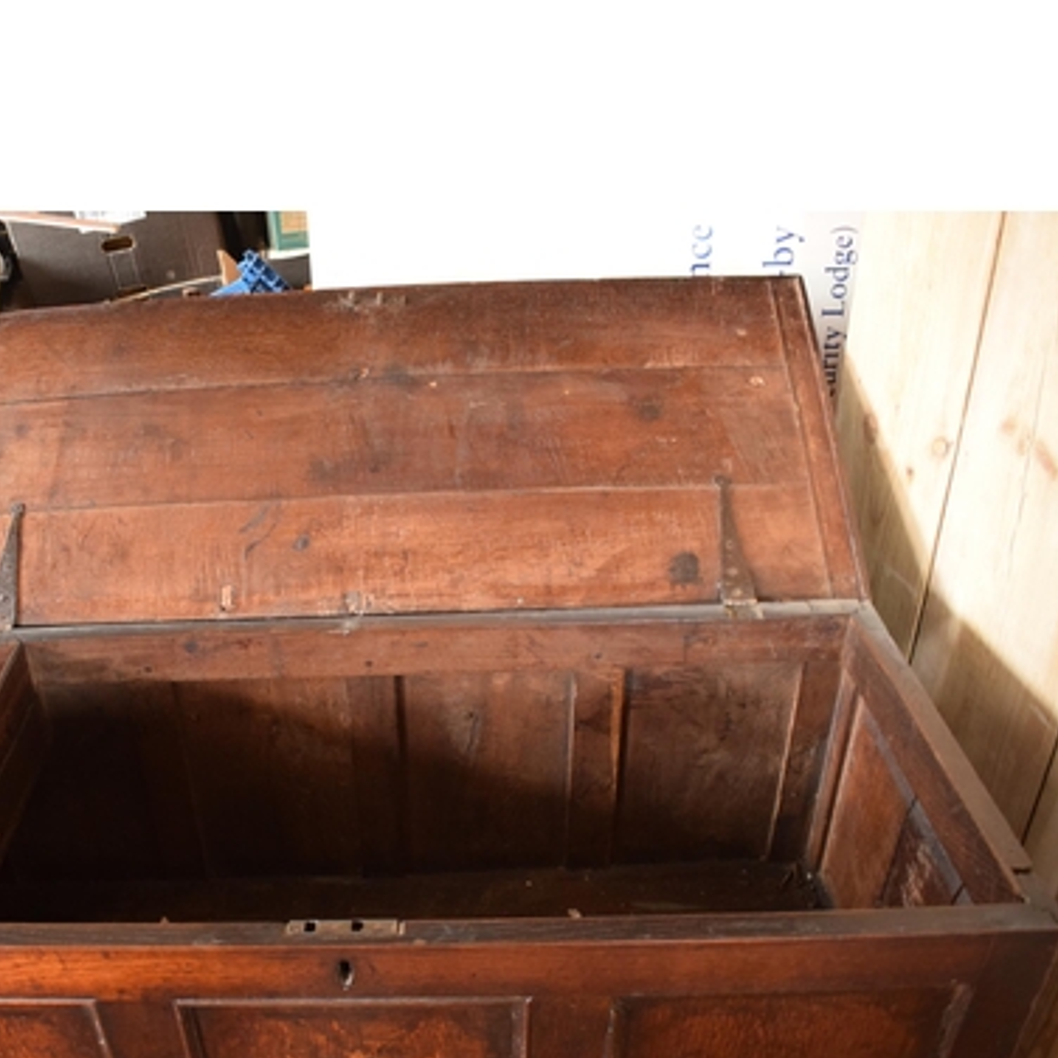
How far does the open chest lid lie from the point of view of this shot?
About 2.08 m.

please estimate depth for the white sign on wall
About 2.37 m.

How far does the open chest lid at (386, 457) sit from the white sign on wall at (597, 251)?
About 0.56 m.

